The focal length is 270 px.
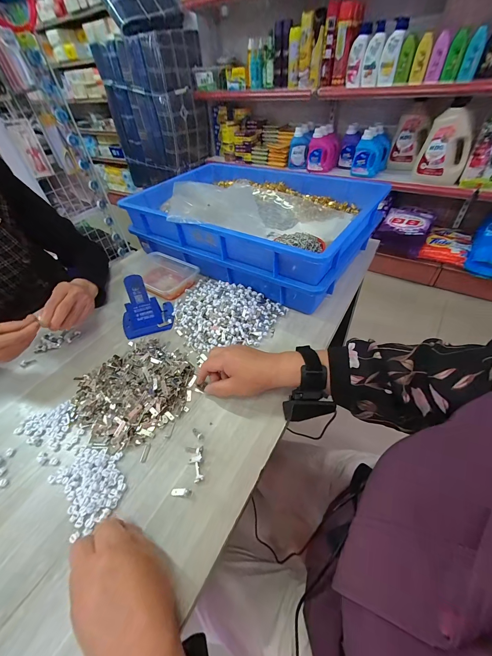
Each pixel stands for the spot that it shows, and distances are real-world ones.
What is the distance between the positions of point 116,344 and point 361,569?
0.47 meters

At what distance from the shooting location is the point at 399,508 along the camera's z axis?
0.715ft

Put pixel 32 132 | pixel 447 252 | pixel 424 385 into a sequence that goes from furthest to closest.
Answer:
1. pixel 447 252
2. pixel 32 132
3. pixel 424 385

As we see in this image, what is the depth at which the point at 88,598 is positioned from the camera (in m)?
0.21

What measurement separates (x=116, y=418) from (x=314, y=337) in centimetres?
34.9

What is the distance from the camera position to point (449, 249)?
4.637 feet

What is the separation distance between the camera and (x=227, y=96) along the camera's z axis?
5.808ft

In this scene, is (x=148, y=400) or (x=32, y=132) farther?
(x=32, y=132)

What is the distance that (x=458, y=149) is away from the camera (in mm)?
1168

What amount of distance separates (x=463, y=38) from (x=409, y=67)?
0.770 feet

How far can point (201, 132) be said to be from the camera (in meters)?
2.03

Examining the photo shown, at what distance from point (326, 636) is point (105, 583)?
0.24 meters

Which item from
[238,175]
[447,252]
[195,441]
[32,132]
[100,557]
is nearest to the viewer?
[100,557]

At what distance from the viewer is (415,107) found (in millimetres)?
1258

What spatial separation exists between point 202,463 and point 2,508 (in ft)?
0.79

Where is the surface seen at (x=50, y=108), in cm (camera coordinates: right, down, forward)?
(-91.1, -102.1, 123.5)

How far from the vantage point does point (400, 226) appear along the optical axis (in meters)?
1.47

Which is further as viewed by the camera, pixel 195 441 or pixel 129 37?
pixel 129 37

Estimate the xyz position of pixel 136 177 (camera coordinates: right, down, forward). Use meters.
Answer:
(-0.933, -1.285, 2.268)

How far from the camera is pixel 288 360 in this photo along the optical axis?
36.5 cm

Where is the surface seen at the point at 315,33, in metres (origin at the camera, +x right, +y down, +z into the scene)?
(0.344, -1.466, 1.321)

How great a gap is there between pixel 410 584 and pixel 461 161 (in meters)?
1.62
